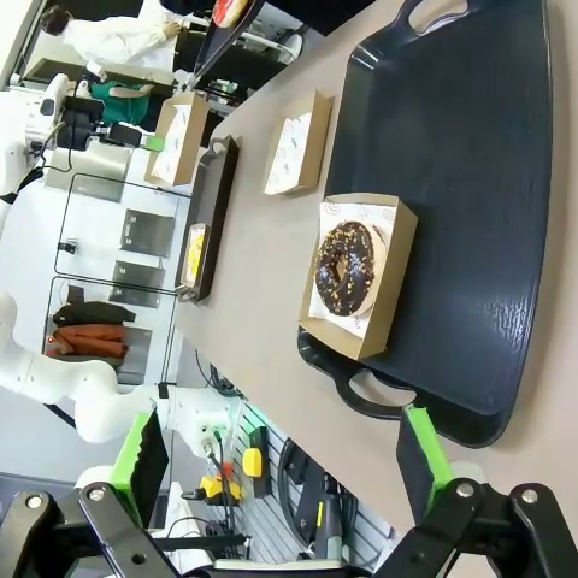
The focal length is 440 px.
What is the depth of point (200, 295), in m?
0.947
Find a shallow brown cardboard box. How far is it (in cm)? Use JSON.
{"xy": [313, 102], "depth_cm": 57.1}
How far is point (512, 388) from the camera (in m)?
0.258
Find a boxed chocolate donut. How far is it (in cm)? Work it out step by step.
Position in the image: (364, 240)
Edge pixels: (337, 350), (373, 194)
Apparent span = sqrt((373 - 337)**2 + (350 - 194)**2) = 160 px
Physical span ~ 15.0 cm
Depth = focal length * physical span / apparent span = 440 * 15.0 / 160 = 41.2 cm
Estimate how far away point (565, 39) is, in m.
0.232
